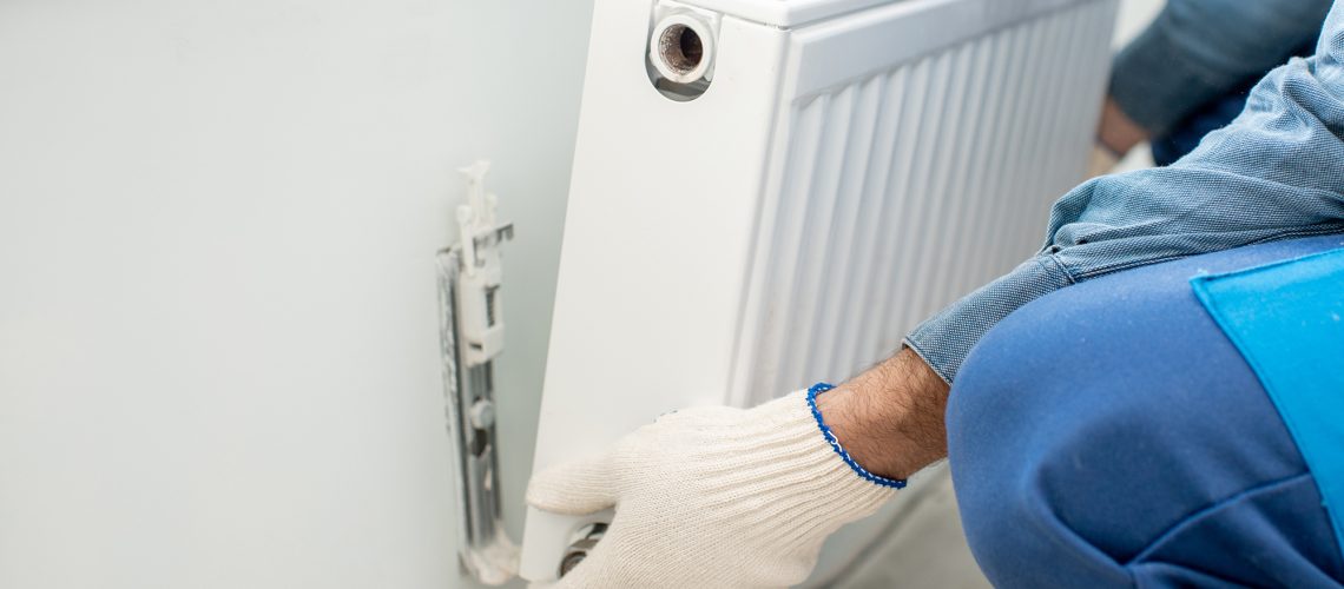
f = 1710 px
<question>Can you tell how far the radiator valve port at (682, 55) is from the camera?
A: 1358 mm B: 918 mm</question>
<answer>B</answer>
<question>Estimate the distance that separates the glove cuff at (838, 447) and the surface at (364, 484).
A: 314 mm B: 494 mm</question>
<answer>A</answer>
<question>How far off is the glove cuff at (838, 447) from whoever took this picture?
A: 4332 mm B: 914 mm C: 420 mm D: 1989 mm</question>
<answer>B</answer>
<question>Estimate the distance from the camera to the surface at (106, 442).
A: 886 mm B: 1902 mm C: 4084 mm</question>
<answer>A</answer>
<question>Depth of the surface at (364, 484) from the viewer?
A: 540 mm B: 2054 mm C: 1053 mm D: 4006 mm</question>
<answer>C</answer>
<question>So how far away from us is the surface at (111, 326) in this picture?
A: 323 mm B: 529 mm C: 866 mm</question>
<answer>C</answer>
